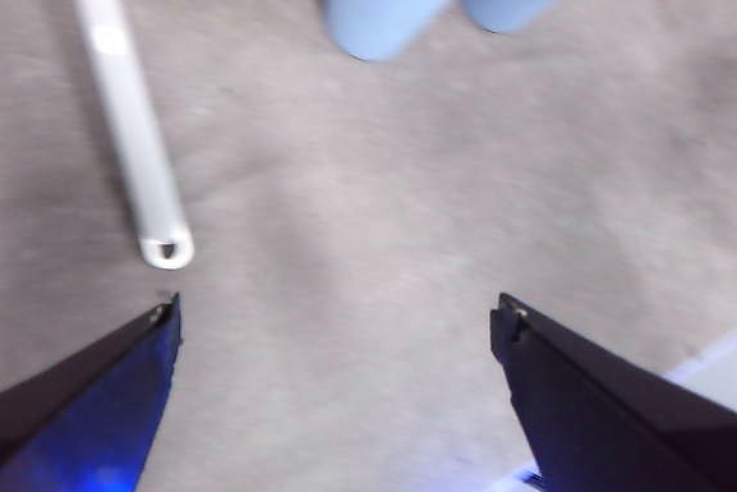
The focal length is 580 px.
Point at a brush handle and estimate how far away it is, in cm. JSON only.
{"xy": [165, 237], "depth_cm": 28.8}
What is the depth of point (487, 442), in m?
0.089
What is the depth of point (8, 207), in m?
0.276
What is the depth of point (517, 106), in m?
0.397
